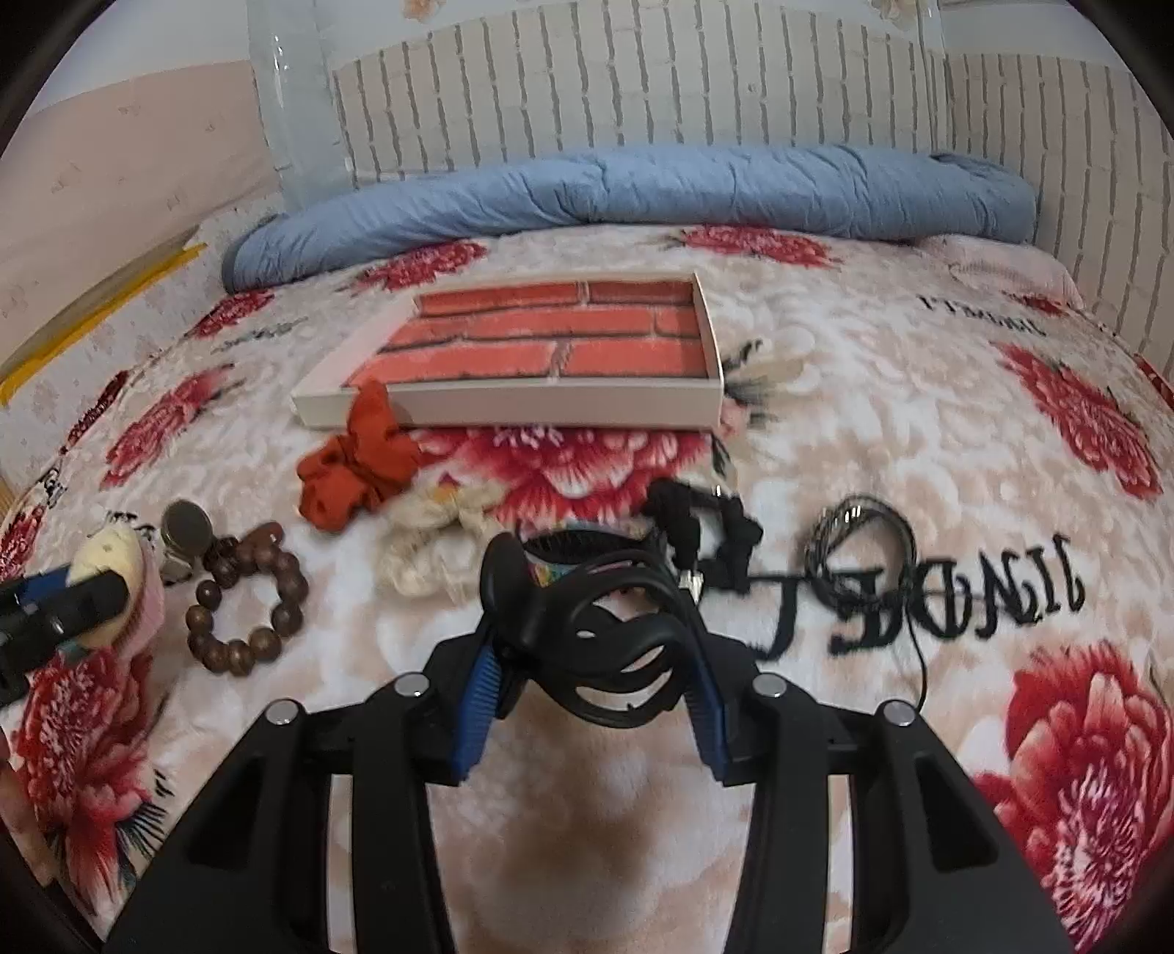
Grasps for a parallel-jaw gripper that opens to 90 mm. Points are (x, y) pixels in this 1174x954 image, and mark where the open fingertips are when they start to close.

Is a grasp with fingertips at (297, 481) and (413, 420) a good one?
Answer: Yes

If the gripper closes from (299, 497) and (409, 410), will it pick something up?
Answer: Yes

